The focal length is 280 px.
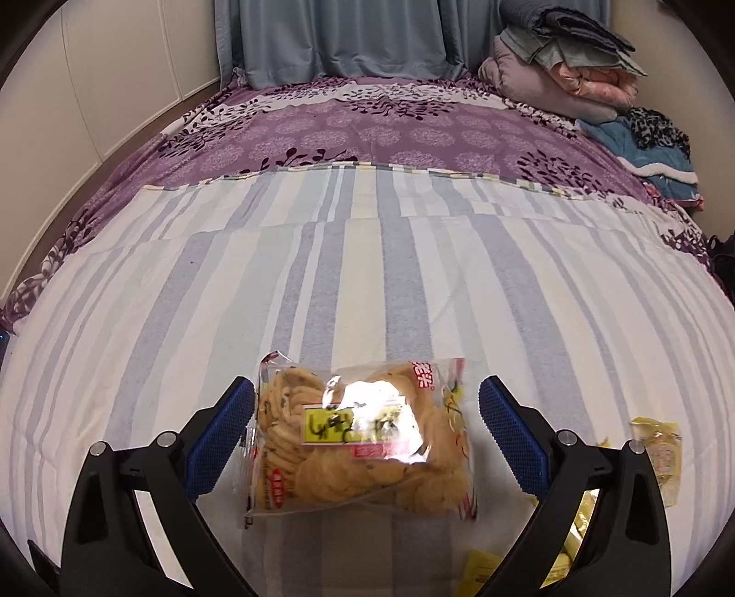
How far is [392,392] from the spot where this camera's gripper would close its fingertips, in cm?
3.0

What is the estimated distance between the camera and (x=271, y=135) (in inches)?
21.13

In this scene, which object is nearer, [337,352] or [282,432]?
[282,432]

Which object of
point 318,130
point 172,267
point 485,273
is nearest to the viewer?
point 485,273

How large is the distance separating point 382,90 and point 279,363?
96.1 cm

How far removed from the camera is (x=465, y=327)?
0.546 feet

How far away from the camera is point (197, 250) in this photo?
0.761 ft

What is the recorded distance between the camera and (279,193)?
0.37 metres

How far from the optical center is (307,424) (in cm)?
9.6

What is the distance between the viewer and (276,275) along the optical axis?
20.6 cm

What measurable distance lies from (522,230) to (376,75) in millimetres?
1086

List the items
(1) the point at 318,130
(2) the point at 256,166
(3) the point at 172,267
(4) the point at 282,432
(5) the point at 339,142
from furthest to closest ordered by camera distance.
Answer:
(1) the point at 318,130, (5) the point at 339,142, (2) the point at 256,166, (3) the point at 172,267, (4) the point at 282,432

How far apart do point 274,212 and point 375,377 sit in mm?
290

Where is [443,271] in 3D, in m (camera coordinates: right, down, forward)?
(0.057, -0.022, 0.200)

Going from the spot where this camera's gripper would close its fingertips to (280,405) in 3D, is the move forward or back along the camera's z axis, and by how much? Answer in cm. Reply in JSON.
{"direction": "back", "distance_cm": 2.8}

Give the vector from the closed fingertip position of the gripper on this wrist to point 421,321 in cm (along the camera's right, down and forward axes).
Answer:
(3.5, -2.2, 4.1)

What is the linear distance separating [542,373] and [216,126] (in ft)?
3.05

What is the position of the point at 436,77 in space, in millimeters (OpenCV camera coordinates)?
(298, -928, 872)

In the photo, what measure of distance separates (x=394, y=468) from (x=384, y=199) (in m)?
0.32

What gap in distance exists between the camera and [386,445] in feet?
0.30

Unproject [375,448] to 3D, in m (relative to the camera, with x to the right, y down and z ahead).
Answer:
(0.004, 0.052, 0.090)

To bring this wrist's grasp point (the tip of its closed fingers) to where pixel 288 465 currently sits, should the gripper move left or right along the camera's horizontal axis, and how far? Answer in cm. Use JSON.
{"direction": "left", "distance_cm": 2.8}

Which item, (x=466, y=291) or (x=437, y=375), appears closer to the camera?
(x=437, y=375)

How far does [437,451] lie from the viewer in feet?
0.29

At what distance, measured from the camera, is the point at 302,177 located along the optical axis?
1.306ft

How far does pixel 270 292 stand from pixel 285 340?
0.04 m

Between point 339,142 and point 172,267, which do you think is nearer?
point 172,267
